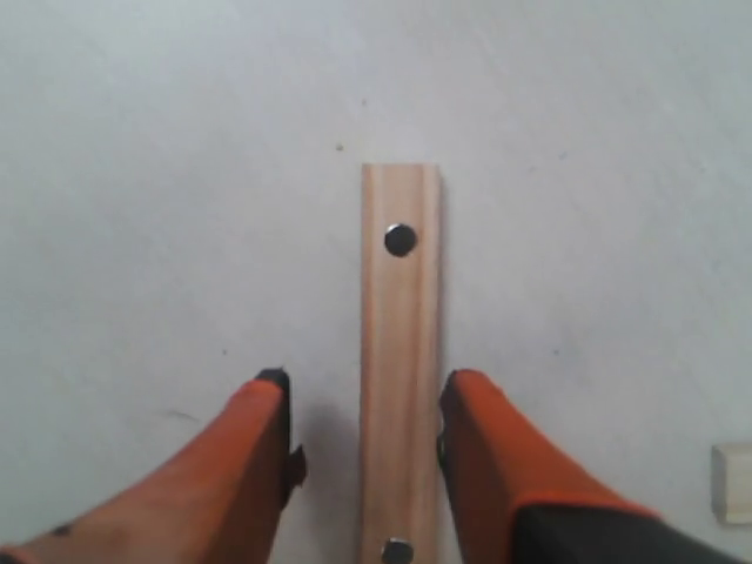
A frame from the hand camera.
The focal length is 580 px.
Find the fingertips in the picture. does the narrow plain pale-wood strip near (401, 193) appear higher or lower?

The narrow plain pale-wood strip near (401, 193) is higher in the picture.

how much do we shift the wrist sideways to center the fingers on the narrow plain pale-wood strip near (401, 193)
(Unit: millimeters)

6 millimeters right or so.

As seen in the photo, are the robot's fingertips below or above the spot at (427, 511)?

In the photo, the robot's fingertips are above the spot at (427, 511).

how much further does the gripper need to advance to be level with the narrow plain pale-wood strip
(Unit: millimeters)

Something like 18 millimeters.

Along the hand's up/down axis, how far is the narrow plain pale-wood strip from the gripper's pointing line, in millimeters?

You need 42 millimeters up.

